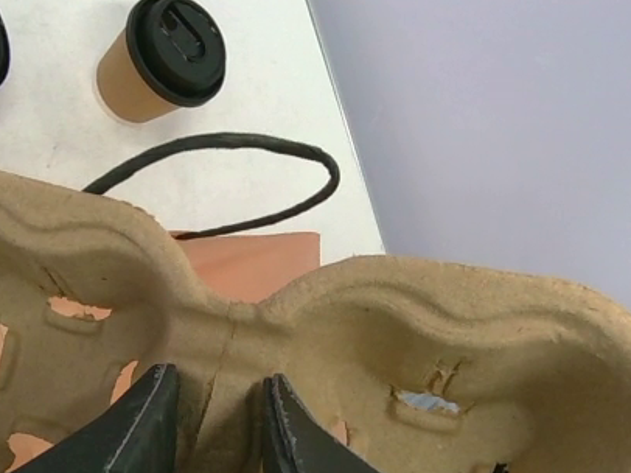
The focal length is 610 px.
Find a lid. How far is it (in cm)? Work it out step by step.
Location: (176, 47)
Opposite edges: (135, 5), (219, 89)
Span in pixels = sqrt((219 - 135)^2 + (89 - 5)^2) = 119 px
Real span: about 8.7 cm
Depth = focal length * real span / span in pixels = 610 * 8.7 / 119 = 44.6 cm
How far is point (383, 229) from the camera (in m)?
0.829
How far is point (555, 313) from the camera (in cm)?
13.3
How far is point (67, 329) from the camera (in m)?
0.185
